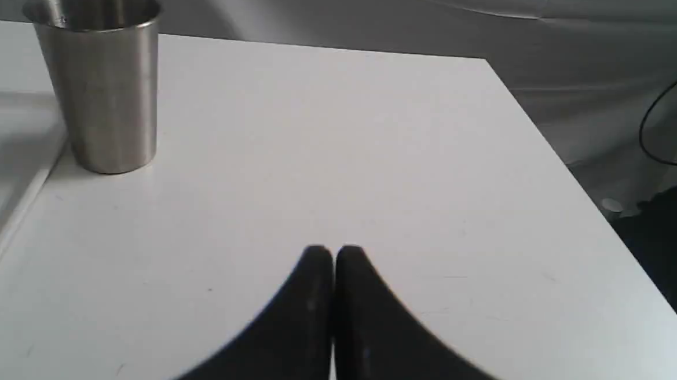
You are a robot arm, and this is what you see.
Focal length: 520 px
Between the spot at x=435, y=77 and the spot at x=449, y=277, the lens is nearest to the spot at x=449, y=277.
Measured point to point, the spot at x=337, y=44 and the spot at x=274, y=193 are 77 cm apart.
From the viewpoint of this photo, the spot at x=337, y=44 is 111 cm away.
Seen from the camera, the spot at x=643, y=40 lies at a depth of 118 cm.
The actual distance between the spot at x=363, y=148 and the spot at x=25, y=253 is close to 29 cm.
The real-world distance between the spot at x=449, y=277 and the spot at x=643, y=40 is approximately 109 cm.
